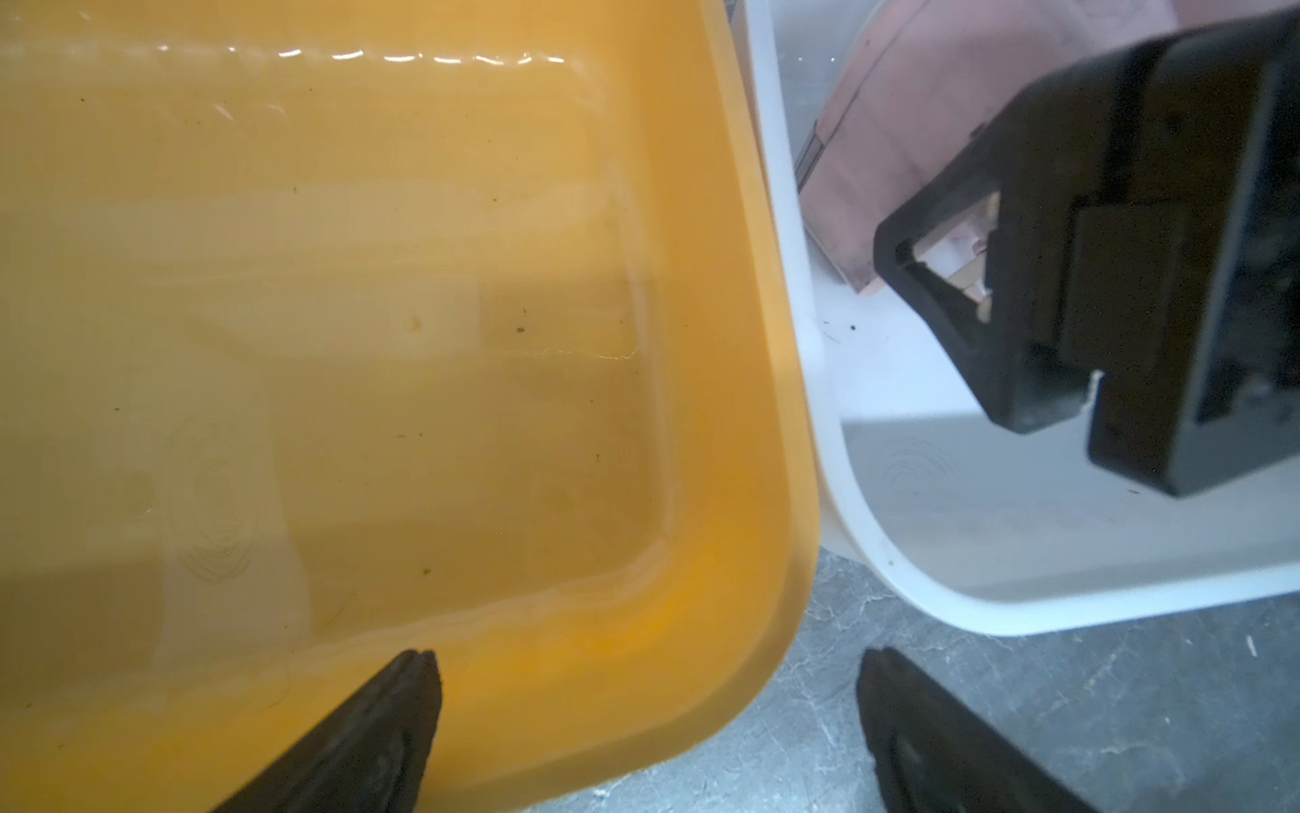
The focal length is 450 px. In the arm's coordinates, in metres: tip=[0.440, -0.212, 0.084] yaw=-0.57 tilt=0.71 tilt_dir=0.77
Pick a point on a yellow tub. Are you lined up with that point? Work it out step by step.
Yellow tub: at (399, 368)
Spot straight below the gripper: (608, 606)
Error right in the picture: about -0.078 m
Error up in the picture: about 0.079 m
Picture right, in the arm's axes = (cos(yaw), sin(yaw)) = (cos(-0.57), sin(-0.57)) = (0.842, -0.540)
Picture up, in the arm's axes = (-sin(yaw), cos(yaw)) = (0.540, 0.842)
Move = error right * picture right + error up * picture up = -0.078 * (0.842, -0.540) + 0.079 * (0.540, 0.842) = (-0.023, 0.109) m
Target = tip + move = (0.440, -0.212) + (-0.023, 0.109) = (0.417, -0.103) m
Distance to move = sqrt((-0.023)^2 + 0.109^2) = 0.111 m
Lined up (within 0.02 m)? 0.111 >= 0.02, so no
